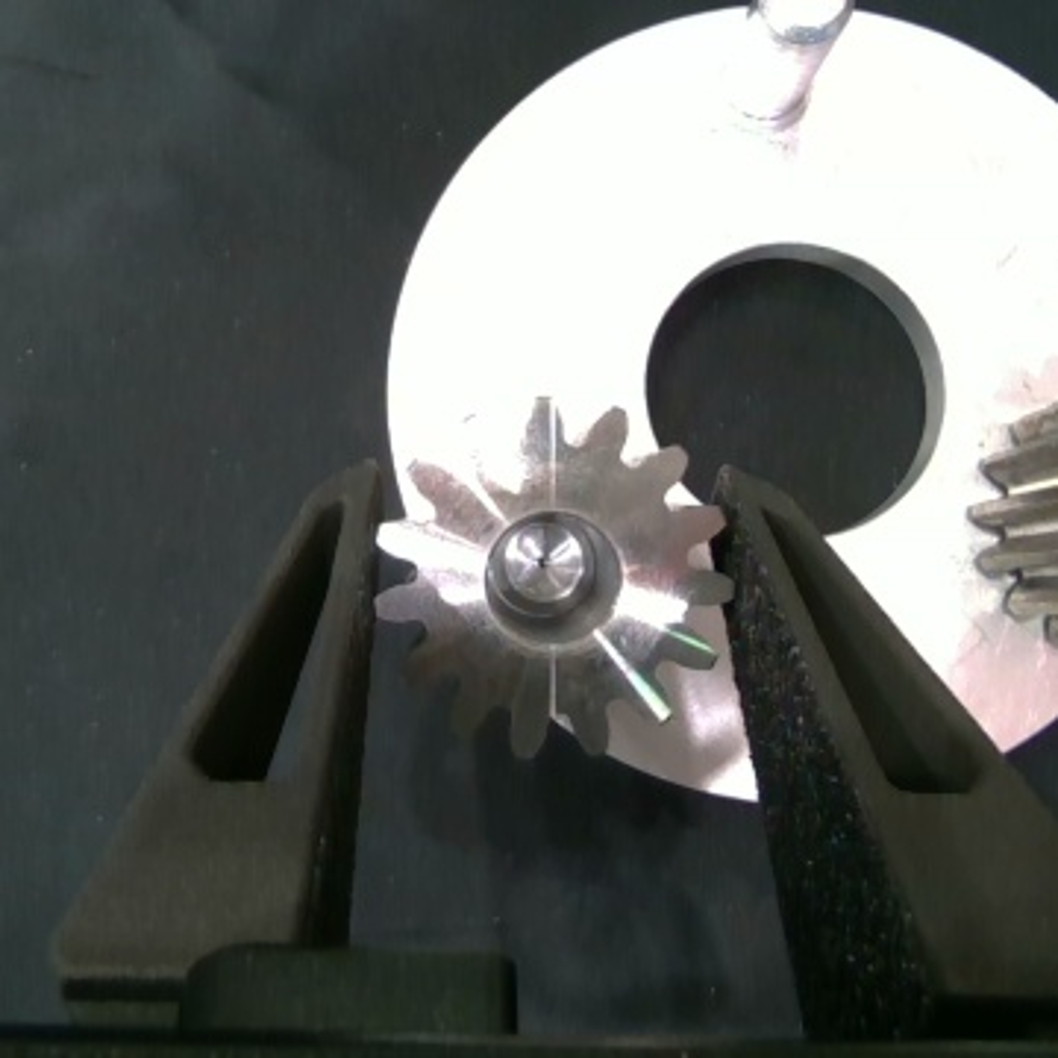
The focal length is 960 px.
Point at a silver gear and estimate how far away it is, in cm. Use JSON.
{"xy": [559, 583], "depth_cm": 11.1}
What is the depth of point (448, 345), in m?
0.158
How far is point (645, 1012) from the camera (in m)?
0.159
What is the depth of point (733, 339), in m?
0.165
